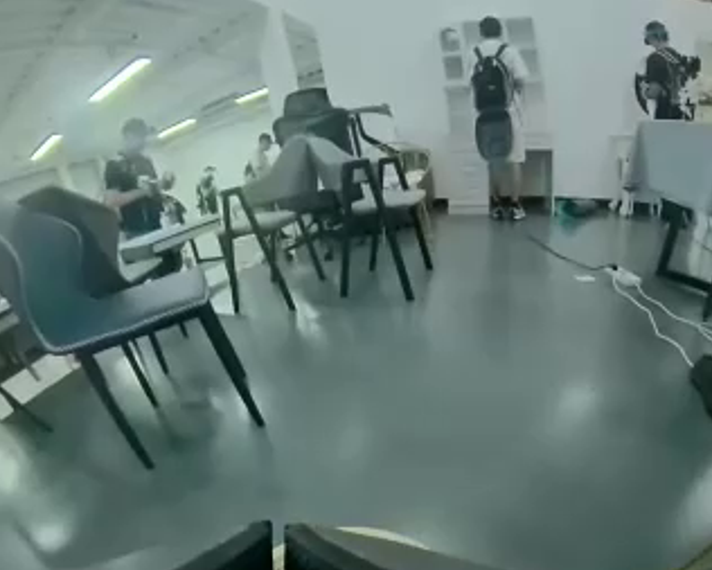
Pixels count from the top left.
Which is nearest the camera out of point 431,273 and point 111,316?
point 111,316
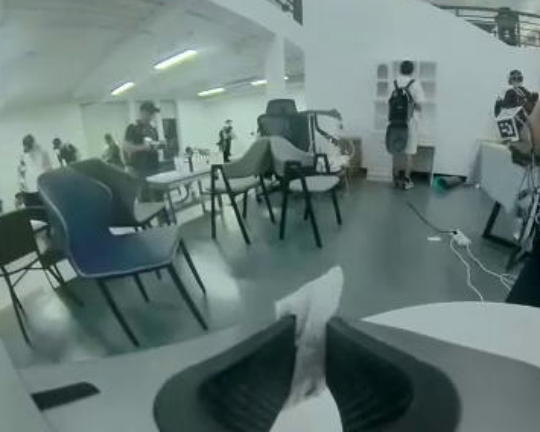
Which is nearest the camera out of point 451,87 and point 131,222?
point 131,222
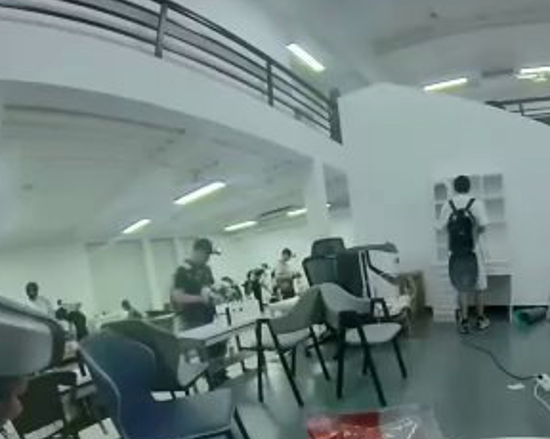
Which is nearest the camera out of point 539,355 and point 396,157?
point 539,355
